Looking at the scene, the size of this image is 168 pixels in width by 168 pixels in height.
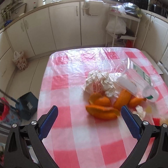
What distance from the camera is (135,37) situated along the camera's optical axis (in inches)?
29.03

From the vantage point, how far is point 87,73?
0.265 meters

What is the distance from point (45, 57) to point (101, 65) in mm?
1095

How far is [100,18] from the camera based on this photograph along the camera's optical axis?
723 millimetres

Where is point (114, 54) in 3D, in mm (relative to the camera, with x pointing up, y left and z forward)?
(134, -136, 328)

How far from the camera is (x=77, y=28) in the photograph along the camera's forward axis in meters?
0.827

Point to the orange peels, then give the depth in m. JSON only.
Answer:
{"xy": [102, 112], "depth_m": 0.168}

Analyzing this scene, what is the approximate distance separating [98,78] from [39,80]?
33.04 inches

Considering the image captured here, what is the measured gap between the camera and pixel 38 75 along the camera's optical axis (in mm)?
869

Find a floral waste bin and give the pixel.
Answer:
[20,60]

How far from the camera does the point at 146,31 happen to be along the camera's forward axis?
558 millimetres

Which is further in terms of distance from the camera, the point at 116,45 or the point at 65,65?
the point at 116,45

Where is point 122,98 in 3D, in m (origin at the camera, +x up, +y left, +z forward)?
(-0.037, -0.096, 0.184)

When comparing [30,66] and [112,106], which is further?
[30,66]

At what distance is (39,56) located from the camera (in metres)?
1.062

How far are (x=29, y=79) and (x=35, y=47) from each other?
48.0cm

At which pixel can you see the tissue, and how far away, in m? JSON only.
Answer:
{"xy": [141, 111], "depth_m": 0.159}

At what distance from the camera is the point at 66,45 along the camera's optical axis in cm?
102.4

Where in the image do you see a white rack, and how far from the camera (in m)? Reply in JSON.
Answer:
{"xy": [132, 38], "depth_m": 0.744}

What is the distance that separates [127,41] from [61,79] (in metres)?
1.067

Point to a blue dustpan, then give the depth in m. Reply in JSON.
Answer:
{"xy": [26, 104], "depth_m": 0.627}

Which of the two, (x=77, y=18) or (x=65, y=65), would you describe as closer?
(x=65, y=65)

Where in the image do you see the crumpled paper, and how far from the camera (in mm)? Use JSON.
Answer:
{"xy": [100, 81], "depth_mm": 196}
